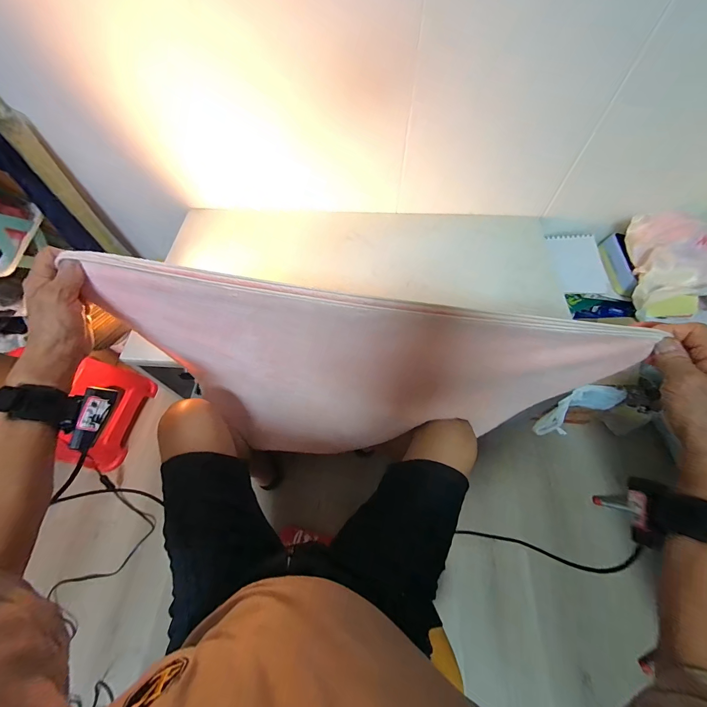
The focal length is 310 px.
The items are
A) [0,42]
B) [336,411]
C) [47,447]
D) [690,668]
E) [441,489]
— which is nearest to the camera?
[690,668]

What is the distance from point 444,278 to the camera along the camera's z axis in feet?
2.487

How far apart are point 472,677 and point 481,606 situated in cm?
13.9

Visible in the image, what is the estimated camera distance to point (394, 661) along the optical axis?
0.915ft

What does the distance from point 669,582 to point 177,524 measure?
2.060 ft

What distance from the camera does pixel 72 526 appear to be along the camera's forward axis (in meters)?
0.834

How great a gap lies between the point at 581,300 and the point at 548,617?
82.1cm

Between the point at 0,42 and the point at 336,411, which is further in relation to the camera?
the point at 0,42

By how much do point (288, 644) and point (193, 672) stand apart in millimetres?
81

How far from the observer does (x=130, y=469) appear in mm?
970

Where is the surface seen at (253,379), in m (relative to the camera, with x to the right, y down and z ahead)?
(-0.209, 0.054, 0.647)

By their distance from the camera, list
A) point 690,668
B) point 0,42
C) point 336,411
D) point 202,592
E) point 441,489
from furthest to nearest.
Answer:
point 0,42, point 336,411, point 441,489, point 202,592, point 690,668

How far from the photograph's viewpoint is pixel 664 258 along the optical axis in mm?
714

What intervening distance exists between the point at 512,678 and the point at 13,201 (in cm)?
162.3

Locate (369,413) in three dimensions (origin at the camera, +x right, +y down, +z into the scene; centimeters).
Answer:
(3.4, 12.7, 65.3)

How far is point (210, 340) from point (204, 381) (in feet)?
0.658

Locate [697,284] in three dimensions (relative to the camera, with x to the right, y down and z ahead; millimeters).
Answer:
(782, -156, 704)

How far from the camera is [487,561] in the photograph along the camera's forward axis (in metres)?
0.849

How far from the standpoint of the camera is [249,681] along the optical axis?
22.9 centimetres

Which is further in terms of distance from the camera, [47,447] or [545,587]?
[545,587]

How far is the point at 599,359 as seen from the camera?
1.220ft

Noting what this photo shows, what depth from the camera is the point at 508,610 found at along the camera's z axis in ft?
2.580
